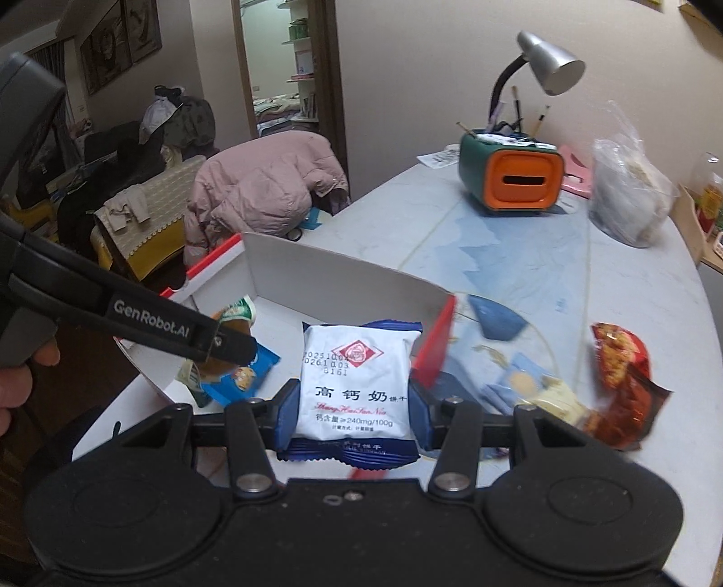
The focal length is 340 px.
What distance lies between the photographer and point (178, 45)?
53.95 inches

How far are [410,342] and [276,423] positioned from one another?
0.080 metres

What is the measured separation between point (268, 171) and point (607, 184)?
952mm

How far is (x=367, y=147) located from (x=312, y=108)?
200.7cm

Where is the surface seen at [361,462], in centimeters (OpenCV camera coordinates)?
(0.3, 6.4, 13.0)

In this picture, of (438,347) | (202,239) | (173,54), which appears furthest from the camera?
(173,54)

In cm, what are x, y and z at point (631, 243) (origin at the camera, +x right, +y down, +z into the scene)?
(58.9, -13.5, 52.5)

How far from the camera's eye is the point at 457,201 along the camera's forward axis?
2.186 ft

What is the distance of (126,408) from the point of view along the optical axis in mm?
341

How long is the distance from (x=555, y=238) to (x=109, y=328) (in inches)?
26.36

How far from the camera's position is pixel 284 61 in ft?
9.295

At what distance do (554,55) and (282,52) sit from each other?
3.333 metres

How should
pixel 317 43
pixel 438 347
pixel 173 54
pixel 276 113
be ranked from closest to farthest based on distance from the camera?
pixel 438 347, pixel 173 54, pixel 317 43, pixel 276 113

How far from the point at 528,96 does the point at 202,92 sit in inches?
68.16

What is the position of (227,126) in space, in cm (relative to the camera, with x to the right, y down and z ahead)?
(-80.2, -114.2, 179.9)

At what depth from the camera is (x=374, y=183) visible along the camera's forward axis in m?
1.348

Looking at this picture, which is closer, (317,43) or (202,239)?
(202,239)

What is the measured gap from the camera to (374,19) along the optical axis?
86.5cm

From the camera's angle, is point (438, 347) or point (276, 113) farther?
point (276, 113)

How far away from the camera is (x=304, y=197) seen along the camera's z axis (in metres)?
0.997

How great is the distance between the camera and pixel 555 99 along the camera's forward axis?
739mm

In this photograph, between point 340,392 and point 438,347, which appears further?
point 438,347

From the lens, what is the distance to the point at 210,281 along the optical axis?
0.383 meters
